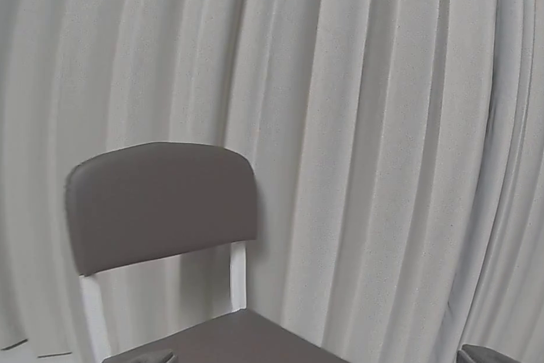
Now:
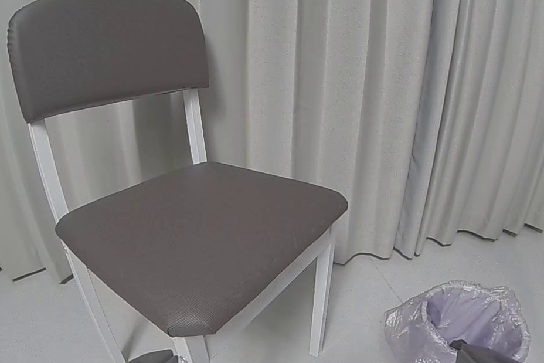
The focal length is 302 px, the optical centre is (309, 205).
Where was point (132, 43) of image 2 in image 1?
[186, 202]
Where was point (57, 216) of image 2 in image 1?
[98, 357]
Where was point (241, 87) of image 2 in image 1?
[286, 228]
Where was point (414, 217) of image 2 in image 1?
[444, 361]
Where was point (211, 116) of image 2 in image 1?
[254, 260]
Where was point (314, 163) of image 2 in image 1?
[350, 303]
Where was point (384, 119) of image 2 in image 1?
[424, 266]
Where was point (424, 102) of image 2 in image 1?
[465, 251]
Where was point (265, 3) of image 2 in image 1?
[318, 150]
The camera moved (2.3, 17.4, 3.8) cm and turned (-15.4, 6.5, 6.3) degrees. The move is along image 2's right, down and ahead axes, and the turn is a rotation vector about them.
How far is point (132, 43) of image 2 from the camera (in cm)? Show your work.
In image 1: (186, 202)
Lens distortion: too large to triangulate
Depth by eye ~ 45.6 cm
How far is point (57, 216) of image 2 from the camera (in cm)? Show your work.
In image 1: (98, 357)
Lens distortion: too large to triangulate
Depth by eye ~ 41.8 cm
